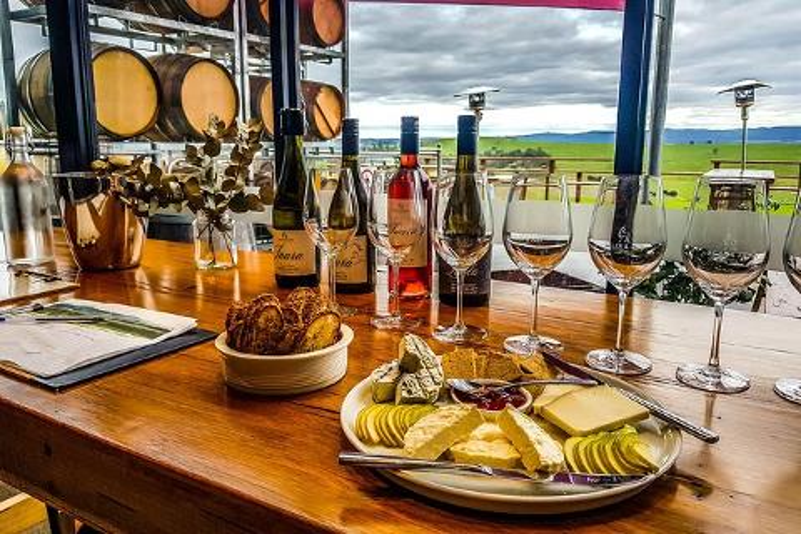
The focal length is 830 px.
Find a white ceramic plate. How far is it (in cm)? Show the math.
Pixel: (514, 489)
Edges: (351, 443), (654, 479)
Size in pixels = sqrt((654 - 351)**2 + (479 - 443)**2) = 305 px
Actual size ~ 24.8 cm
Depth = focal length * actual size / size in pixels = 830 * 24.8 / 305 = 67.5 cm
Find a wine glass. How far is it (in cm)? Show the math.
Pixel: (725, 262)
Edges: (711, 389), (733, 179)
Size in pixels = sqrt((733 - 711)**2 + (389 - 179)**2) = 211 px
Actual size ~ 23.6 cm
Depth = focal length * actual size / size in pixels = 830 * 23.6 / 211 = 92.8 cm
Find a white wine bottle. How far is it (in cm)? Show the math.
Pixel: (291, 211)
Edges: (289, 109), (296, 286)
Size in pixels = sqrt((296 - 289)**2 + (286 - 109)**2) = 177 px
Actual size ~ 29.7 cm
Depth = focal length * actual size / size in pixels = 830 * 29.7 / 177 = 139.3 cm
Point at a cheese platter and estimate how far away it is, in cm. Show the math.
Pixel: (504, 434)
Edges: (341, 411), (675, 458)
Size in pixels = sqrt((675 - 341)**2 + (458 - 411)**2) = 337 px
Actual size ~ 29.8 cm
Depth = focal length * actual size / size in pixels = 830 * 29.8 / 337 = 73.4 cm
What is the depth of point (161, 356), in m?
1.032
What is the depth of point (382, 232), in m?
1.148
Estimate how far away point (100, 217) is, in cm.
156.2
